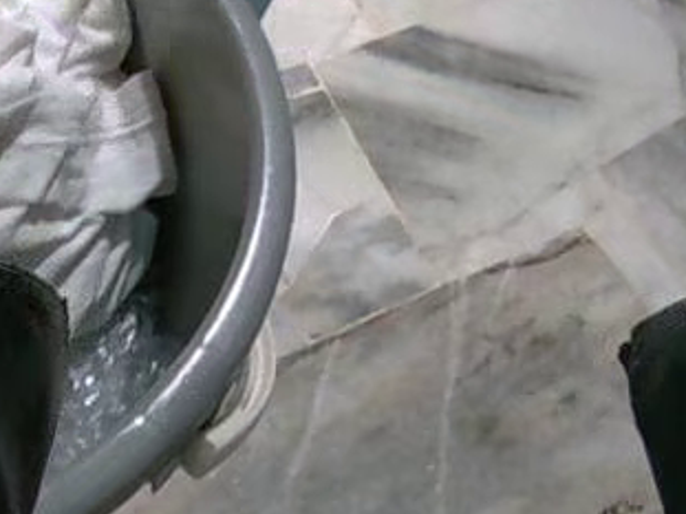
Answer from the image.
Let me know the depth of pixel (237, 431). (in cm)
approx. 26.9 centimetres
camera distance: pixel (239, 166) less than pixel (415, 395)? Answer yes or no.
yes
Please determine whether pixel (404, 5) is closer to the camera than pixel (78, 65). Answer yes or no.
no
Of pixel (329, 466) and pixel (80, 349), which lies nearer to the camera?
pixel (80, 349)
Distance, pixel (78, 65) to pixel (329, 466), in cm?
approx. 61.6 centimetres
